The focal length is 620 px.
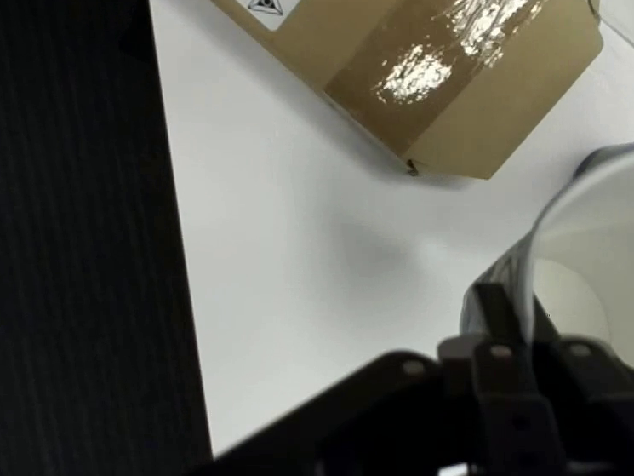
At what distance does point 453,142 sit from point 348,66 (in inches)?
2.41

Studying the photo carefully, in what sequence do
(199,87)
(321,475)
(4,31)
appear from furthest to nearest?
(4,31)
(199,87)
(321,475)

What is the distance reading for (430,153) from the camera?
0.300 m

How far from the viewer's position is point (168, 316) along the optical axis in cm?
113.7

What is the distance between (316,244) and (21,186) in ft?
3.007

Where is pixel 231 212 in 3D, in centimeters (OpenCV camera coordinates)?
(-4.7, -1.4, 35.7)

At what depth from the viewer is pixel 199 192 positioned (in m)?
0.357

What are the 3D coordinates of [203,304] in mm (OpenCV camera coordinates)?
(-63, 38, 364)

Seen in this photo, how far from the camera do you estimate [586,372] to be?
11.4cm

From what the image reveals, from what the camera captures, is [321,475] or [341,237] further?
[341,237]

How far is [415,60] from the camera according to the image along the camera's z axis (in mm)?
290

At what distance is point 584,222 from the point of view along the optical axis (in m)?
0.191

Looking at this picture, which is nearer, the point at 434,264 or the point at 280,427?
the point at 280,427

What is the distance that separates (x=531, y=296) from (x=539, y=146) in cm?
22.7

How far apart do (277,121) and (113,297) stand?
870 millimetres

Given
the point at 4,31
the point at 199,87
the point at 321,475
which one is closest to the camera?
the point at 321,475

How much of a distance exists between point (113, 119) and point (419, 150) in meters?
0.906

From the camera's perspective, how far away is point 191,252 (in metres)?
0.361

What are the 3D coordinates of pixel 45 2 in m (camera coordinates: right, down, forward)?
(-0.437, -0.382, 1.087)

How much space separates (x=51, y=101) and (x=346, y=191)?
901 mm

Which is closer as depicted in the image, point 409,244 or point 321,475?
point 321,475

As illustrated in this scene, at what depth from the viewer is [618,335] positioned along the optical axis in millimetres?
215

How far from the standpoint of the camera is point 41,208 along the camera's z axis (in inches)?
44.34
